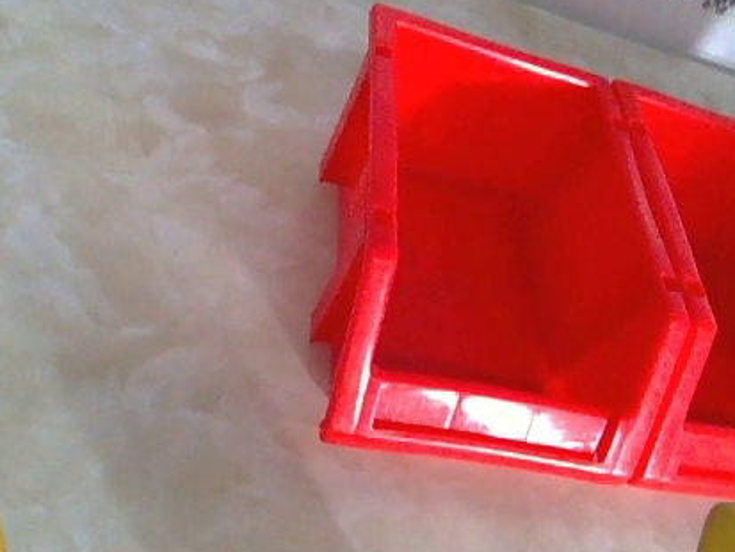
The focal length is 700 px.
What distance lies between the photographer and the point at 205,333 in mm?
272

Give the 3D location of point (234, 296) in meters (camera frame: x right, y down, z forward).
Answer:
(-0.055, 0.008, 0.286)

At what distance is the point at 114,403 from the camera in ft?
0.798

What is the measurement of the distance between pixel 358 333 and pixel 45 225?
0.463 ft

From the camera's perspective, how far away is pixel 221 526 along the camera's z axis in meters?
0.231

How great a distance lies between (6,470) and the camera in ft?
0.715

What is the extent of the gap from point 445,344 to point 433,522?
7.8 cm

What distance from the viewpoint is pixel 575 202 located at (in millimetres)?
322

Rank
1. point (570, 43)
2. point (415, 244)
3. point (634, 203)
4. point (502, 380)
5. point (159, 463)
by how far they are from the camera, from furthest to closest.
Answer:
point (570, 43) > point (415, 244) > point (502, 380) > point (634, 203) > point (159, 463)

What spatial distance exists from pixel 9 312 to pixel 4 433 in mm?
47

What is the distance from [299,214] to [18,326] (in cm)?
13.1

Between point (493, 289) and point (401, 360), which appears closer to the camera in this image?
point (401, 360)

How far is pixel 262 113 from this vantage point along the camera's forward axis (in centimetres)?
35.6

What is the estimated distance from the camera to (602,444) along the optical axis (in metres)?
0.259

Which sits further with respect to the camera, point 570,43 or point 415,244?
point 570,43

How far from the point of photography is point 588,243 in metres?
0.302

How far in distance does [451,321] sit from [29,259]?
177mm

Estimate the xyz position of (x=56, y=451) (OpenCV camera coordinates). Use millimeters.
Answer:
(-103, 58, 226)

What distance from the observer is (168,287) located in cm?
27.8

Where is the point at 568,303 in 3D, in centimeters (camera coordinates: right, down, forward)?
(8.7, 1.2, 30.7)

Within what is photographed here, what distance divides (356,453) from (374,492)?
1.6 cm

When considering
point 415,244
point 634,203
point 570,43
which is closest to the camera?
point 634,203

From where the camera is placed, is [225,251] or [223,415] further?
[225,251]
